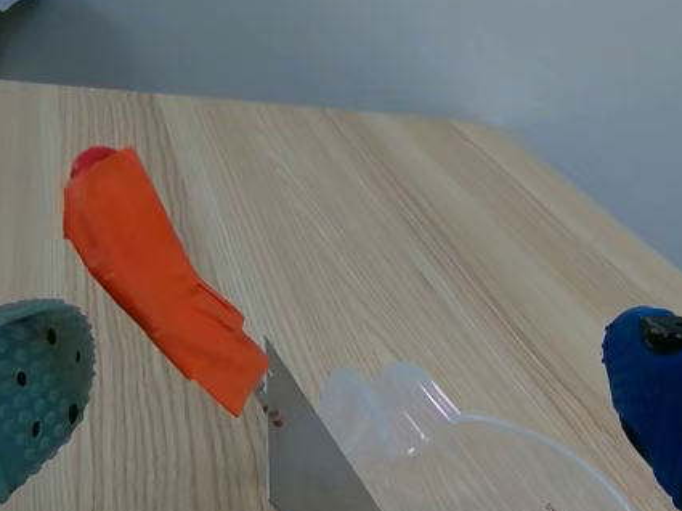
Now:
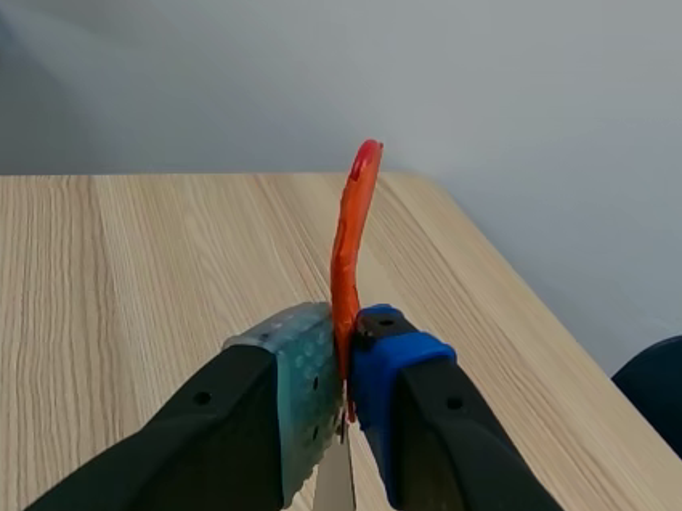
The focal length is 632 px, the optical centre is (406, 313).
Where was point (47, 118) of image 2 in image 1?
[96, 67]
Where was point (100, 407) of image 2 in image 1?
hidden
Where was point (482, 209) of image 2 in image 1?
[555, 162]
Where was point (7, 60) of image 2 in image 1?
[60, 3]
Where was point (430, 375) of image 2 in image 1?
on the gripper
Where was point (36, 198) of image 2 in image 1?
[95, 106]
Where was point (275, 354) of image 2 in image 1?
on the gripper
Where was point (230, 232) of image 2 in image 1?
[303, 150]
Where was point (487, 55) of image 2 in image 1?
out of view
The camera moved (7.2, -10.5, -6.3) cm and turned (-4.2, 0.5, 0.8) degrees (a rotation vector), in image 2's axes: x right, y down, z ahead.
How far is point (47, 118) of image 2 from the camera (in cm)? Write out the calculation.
Match in image 1: (96, 67)
Lens distortion: small
With the camera's turn undone = (96, 67) rotated by (4.2, -0.5, -0.8) degrees = (75, 15)
Disparity in y = 15 - 118 = -103 px
Pixels from centre = 15 - 313 = -298 px
Depth = (focal length · move down - pixels from centre · move ahead) / disparity = (632 · (-10.5) - (-298) · (-6.3)) / (-103) = (-6636 - 1877.4) / (-103) = -8513.4 / (-103) = 82.7 cm
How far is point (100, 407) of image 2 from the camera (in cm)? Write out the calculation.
Match in image 1: hidden, so can't triangulate
Depth ≈ 42.5 cm
